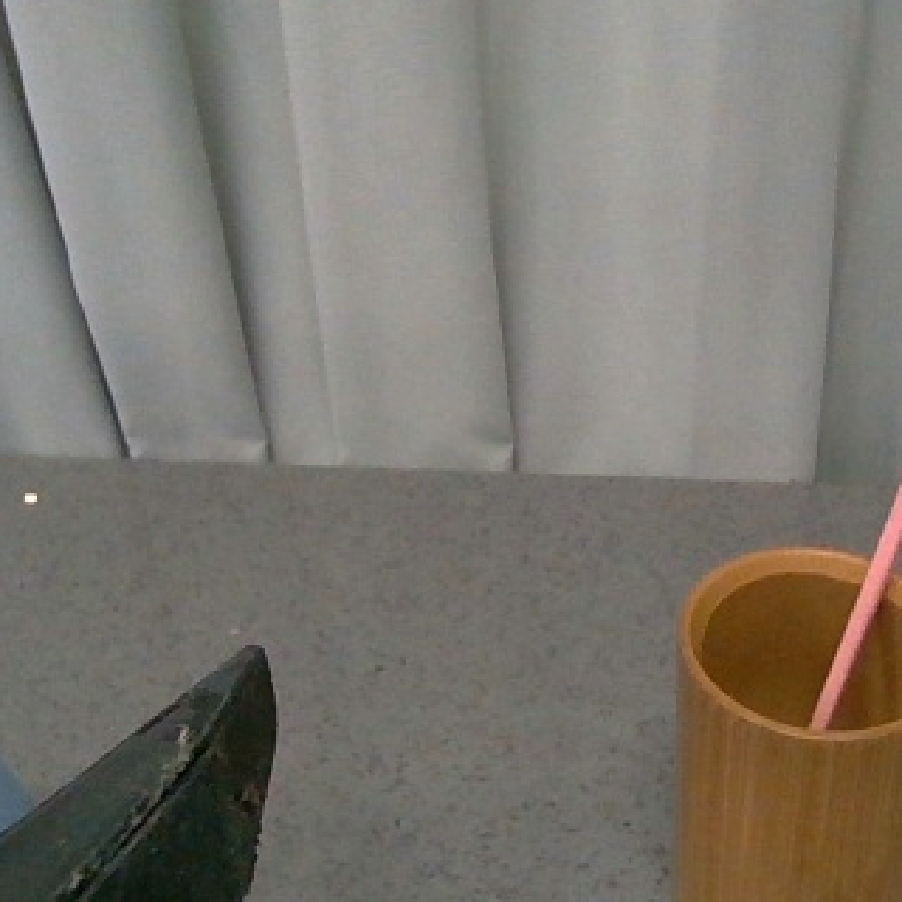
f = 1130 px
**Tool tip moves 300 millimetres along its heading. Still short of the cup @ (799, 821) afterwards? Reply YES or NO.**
NO

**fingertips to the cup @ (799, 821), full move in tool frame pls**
The gripper should go 4.1 centimetres right, 18.3 centimetres down and 14.0 centimetres forward.

